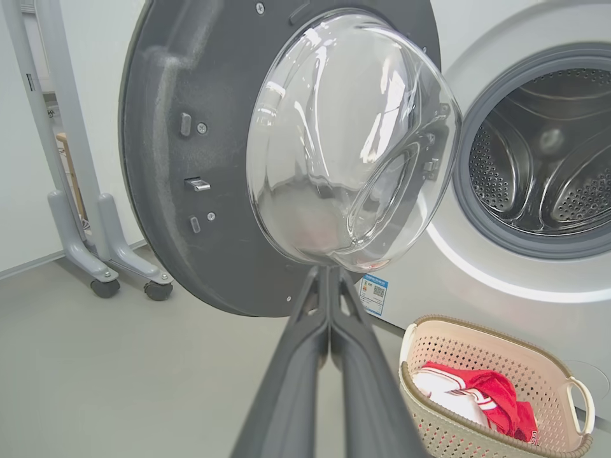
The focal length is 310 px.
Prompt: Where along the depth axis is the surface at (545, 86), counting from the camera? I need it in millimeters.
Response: 419mm

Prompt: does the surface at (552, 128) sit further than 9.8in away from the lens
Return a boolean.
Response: true

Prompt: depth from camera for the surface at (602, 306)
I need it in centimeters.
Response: 45.6cm

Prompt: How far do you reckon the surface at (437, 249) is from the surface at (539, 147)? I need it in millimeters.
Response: 240mm

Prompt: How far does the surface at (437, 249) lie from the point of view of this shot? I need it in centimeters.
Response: 58.0cm

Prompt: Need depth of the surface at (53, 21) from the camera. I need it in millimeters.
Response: 662mm

